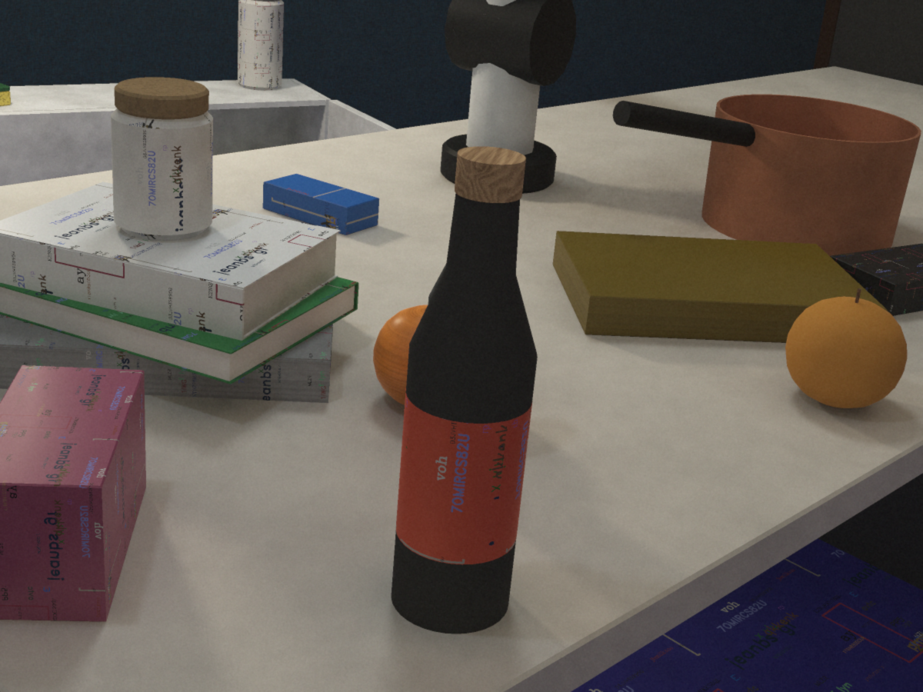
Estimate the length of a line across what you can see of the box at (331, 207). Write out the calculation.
Real size ~ 11.6 cm
Endpoints: (263, 187), (377, 221)
Apparent size = sqrt((377 - 263)**2 + (221 - 187)**2) = 119 px
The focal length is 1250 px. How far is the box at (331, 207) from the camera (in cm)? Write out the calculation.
Depth = focal length * real size / apparent size = 1250 * 11.6 / 119 = 121.8 cm
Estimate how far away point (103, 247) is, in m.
0.81
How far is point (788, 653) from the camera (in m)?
2.13
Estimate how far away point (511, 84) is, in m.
1.30
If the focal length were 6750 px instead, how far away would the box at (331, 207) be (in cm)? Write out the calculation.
Depth = focal length * real size / apparent size = 6750 * 11.6 / 119 = 658.0 cm
